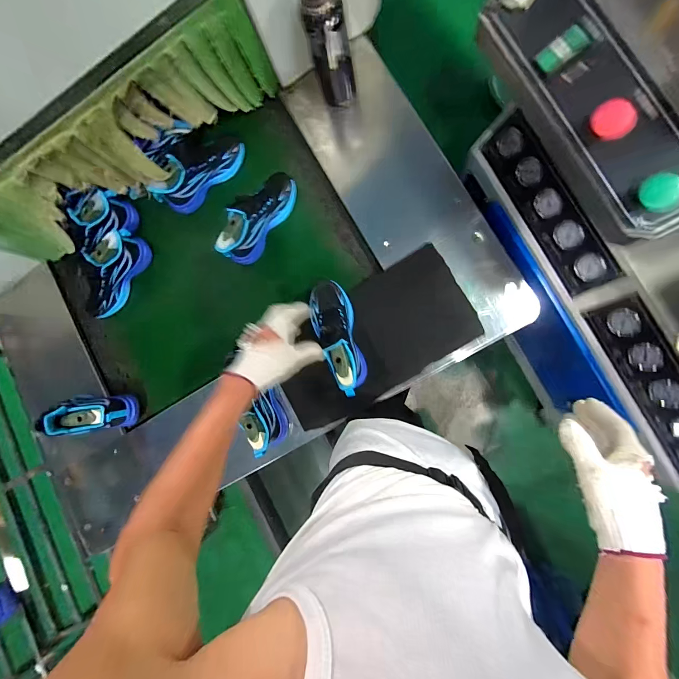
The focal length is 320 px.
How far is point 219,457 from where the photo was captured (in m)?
0.41

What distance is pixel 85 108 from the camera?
60.4cm

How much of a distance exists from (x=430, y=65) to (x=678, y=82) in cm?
139.4

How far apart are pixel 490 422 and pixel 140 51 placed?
4.927 feet

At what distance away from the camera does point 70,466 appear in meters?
0.90

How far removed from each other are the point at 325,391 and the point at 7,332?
0.97 m

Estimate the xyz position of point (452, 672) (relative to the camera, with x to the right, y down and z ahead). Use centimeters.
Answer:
(6.2, 18.4, 17.5)

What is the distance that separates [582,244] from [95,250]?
108.3 centimetres

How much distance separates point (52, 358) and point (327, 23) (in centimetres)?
120.0

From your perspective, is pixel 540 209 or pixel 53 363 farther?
pixel 53 363

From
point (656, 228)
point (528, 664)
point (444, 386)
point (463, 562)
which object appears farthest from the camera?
point (444, 386)

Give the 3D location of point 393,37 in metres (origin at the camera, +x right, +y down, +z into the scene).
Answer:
(0.250, -1.391, 1.454)

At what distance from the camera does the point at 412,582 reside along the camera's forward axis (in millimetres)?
233

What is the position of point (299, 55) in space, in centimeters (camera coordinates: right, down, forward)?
(-9.0, -63.1, 70.3)

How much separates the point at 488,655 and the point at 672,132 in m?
0.58

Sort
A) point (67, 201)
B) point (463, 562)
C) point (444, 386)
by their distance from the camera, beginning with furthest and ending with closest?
point (444, 386), point (67, 201), point (463, 562)

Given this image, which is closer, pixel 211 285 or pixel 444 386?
pixel 211 285

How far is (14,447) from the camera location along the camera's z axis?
1.02 m

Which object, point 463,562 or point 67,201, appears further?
point 67,201

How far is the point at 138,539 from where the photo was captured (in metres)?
0.31

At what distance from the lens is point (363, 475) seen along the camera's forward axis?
41.6cm

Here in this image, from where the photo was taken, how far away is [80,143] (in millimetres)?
658

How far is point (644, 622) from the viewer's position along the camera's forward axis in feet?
1.00
